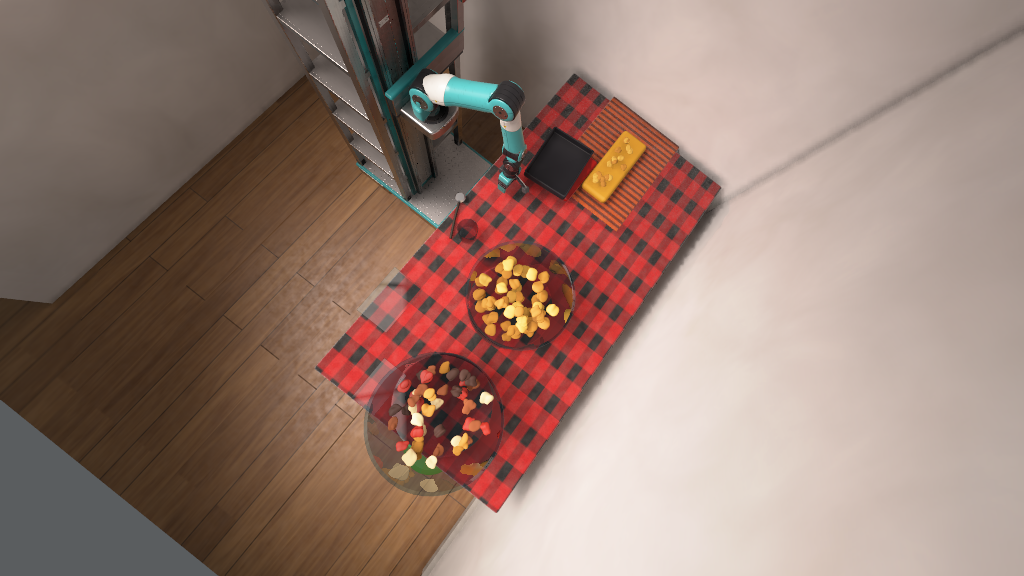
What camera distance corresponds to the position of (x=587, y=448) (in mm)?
1390

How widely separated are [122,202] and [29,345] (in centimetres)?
93.2

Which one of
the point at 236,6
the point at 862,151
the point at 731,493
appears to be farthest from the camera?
the point at 236,6

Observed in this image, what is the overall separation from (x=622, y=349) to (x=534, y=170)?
3.110 feet

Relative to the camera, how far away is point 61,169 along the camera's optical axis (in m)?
1.697

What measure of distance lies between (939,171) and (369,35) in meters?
1.507

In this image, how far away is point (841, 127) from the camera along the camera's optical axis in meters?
1.324

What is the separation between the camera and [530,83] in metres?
2.171

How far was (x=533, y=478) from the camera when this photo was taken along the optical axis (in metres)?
1.646

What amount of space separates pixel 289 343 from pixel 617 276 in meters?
1.898

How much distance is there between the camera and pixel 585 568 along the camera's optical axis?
94.5cm

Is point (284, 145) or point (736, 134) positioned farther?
point (284, 145)

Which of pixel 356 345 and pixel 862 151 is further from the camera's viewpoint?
pixel 356 345

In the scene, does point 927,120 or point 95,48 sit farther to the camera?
point 95,48

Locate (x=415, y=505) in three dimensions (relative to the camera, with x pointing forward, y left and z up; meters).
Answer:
(2.098, 0.552, -1.243)

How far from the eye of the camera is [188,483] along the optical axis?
6.524ft

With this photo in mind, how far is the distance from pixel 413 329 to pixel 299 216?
1.324m

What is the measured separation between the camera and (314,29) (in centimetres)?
124.5

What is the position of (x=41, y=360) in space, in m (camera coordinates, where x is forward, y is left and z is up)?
(2.005, 2.570, -0.396)

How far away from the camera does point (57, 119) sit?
61.93 inches

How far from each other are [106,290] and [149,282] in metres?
0.221

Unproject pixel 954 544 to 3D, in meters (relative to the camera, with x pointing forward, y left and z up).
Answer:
(0.426, -0.514, -0.298)

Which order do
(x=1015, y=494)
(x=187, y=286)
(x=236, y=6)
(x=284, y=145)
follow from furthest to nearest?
(x=284, y=145), (x=187, y=286), (x=236, y=6), (x=1015, y=494)
